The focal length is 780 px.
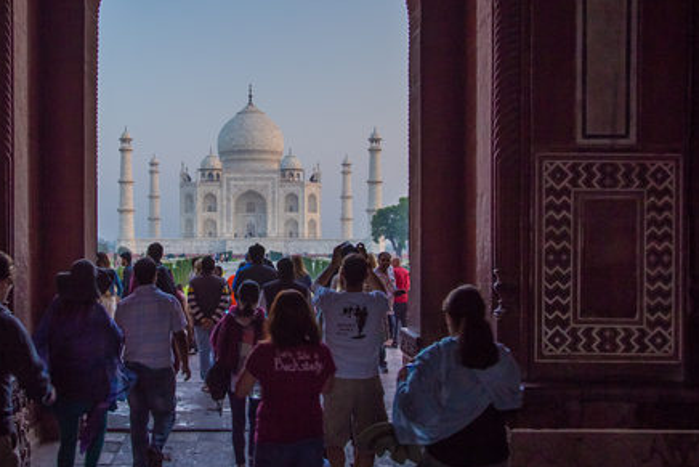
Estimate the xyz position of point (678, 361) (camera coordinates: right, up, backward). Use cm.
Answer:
(171, -67, -429)

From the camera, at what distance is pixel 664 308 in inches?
169

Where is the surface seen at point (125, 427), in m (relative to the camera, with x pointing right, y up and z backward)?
(-1.66, -1.44, -5.69)

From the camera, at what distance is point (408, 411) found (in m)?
2.74

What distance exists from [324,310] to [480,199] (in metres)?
1.21

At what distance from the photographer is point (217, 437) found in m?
5.62

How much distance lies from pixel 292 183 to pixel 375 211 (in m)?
6.73

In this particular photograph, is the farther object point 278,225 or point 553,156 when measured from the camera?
point 278,225

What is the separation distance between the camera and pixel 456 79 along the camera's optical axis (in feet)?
18.4

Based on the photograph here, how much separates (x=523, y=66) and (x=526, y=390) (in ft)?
5.59

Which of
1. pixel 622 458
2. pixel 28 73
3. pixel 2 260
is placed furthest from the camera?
pixel 28 73

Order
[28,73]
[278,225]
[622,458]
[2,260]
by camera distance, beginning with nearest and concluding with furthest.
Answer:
[2,260] < [622,458] < [28,73] < [278,225]

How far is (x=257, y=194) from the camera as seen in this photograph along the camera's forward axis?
52.5 metres

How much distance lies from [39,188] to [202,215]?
155 ft

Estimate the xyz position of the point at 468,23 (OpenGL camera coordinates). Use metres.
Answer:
(0.82, 1.46, -5.49)

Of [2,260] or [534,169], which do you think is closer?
[2,260]

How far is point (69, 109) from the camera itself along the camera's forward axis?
5.44 metres

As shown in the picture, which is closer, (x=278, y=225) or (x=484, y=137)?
(x=484, y=137)

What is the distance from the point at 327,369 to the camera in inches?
120

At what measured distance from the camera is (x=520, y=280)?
13.9 feet

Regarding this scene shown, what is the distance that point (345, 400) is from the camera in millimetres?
4107

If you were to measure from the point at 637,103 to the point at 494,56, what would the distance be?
774mm

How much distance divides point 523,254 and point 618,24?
1.31 metres
